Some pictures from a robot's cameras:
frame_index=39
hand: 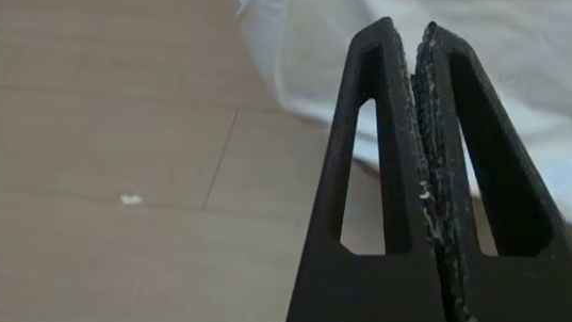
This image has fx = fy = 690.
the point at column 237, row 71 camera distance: 118 centimeters.
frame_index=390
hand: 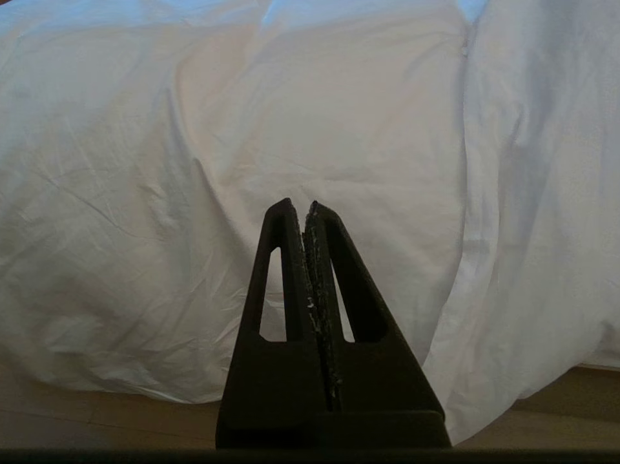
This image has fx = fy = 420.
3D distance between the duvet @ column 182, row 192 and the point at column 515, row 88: 37 centimeters.
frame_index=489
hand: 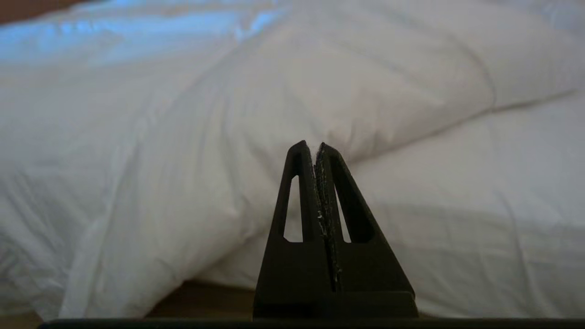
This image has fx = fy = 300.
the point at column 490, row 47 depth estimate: 47 centimeters.
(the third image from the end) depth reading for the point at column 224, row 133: 109 centimeters.
